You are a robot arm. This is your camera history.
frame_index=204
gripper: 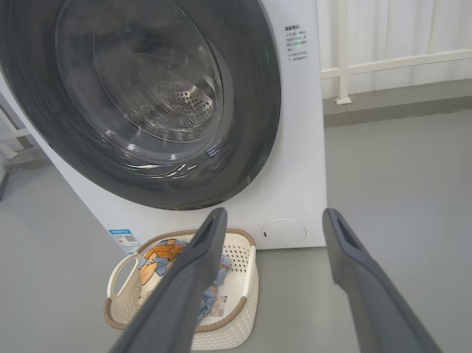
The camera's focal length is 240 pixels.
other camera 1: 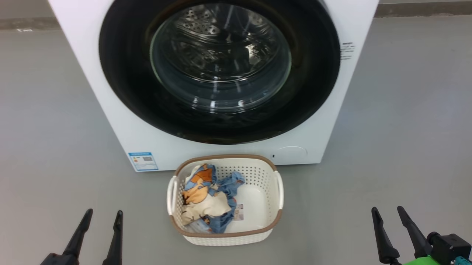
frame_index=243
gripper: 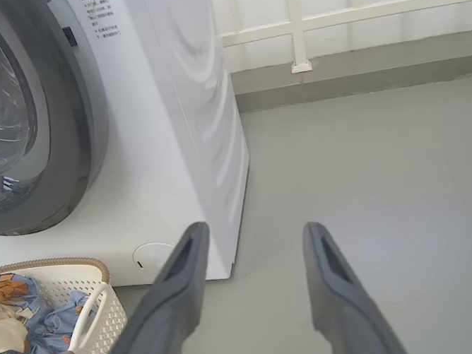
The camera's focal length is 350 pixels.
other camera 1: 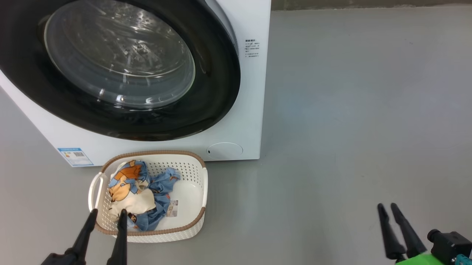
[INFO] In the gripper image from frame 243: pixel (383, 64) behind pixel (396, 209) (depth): 16 inches
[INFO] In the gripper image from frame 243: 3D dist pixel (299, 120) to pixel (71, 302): 30 inches
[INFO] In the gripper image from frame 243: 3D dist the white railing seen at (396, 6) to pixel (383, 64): 7 inches
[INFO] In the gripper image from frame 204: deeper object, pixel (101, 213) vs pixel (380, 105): pixel (380, 105)
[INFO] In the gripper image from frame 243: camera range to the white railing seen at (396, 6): 40 inches
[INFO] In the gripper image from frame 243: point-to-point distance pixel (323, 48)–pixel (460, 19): 18 inches
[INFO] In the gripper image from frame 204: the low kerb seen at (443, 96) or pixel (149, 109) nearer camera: pixel (149, 109)
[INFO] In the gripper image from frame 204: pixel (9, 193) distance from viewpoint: 56 inches
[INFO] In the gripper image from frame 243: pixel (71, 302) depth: 23 inches
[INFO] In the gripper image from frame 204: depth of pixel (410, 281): 17 inches
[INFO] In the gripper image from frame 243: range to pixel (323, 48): 48 inches
